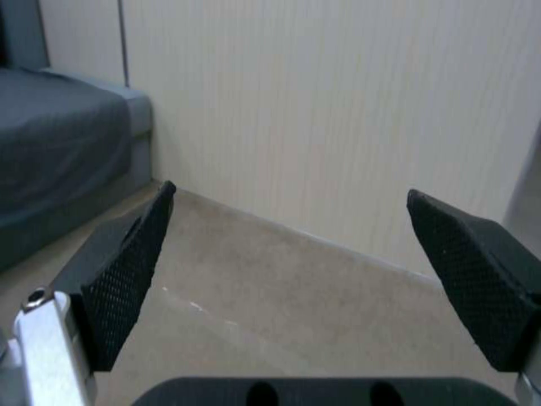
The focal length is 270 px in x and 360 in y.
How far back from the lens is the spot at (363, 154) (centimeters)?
Somewhere near 87.7 cm.
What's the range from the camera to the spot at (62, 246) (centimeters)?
Roughly 82.7 cm.
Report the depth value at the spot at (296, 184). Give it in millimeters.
I'd say 980 mm.
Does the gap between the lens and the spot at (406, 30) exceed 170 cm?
No.
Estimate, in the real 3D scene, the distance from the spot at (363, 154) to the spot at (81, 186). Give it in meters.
My estimate is 0.875 m.
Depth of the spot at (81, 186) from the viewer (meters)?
Somewhere near 0.842 m.
